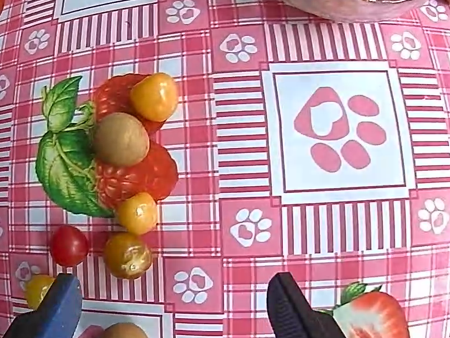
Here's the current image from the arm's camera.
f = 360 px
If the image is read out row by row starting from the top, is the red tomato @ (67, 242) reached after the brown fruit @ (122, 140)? yes
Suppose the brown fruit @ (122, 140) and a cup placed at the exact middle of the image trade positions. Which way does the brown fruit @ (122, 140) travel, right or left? right
